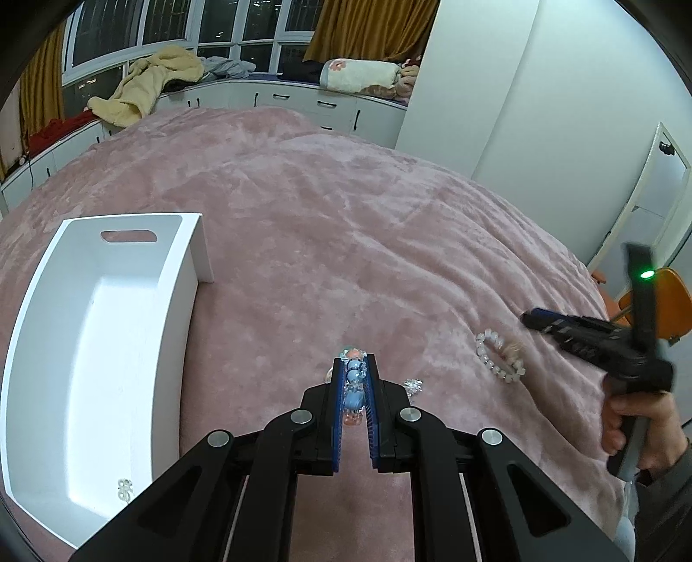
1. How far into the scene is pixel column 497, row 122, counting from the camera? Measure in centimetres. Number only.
81.7
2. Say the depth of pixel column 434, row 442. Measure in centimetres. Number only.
6.0
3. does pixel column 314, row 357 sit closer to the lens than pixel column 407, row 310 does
yes
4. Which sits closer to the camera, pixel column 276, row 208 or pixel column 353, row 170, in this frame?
pixel column 276, row 208
